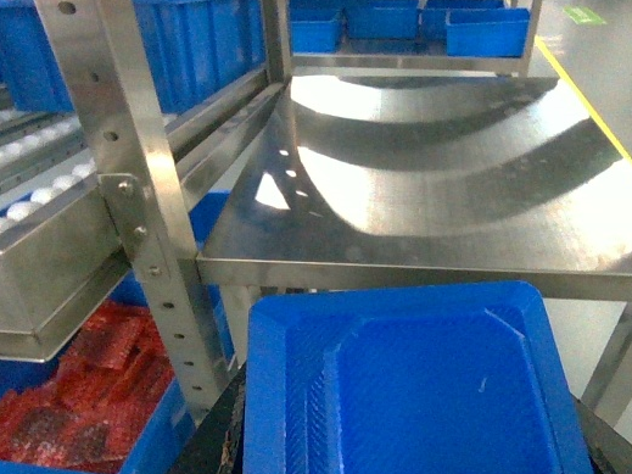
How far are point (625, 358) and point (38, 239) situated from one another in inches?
24.48

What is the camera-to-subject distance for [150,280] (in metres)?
0.520

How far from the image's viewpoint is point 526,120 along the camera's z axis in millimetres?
828

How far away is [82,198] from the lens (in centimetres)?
43.0

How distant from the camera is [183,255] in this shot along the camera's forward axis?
515 mm

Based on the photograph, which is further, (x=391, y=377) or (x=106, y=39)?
(x=106, y=39)

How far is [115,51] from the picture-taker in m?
0.383

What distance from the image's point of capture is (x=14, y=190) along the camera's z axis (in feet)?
2.214

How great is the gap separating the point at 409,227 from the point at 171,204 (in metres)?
0.268

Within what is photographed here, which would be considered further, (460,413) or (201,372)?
(201,372)

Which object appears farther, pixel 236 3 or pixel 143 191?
pixel 236 3

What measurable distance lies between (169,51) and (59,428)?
61.6 centimetres

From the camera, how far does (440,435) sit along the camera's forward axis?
0.062 m

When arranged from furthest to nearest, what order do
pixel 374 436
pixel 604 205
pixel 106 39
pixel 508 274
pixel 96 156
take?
pixel 604 205, pixel 508 274, pixel 96 156, pixel 106 39, pixel 374 436

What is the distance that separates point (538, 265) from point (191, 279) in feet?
1.211

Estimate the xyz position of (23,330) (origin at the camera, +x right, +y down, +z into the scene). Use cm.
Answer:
(-21.6, 7.0, 37.2)

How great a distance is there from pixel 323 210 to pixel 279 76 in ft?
1.689

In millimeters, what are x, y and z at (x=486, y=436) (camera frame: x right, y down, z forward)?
(22, 26, 62)

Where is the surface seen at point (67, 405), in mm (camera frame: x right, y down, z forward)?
(-420, 286, 842)

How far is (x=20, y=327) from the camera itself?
0.370m

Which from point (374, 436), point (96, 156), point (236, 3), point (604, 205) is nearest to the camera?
point (374, 436)

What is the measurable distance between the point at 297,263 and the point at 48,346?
24.4cm

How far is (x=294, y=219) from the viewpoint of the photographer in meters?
0.606
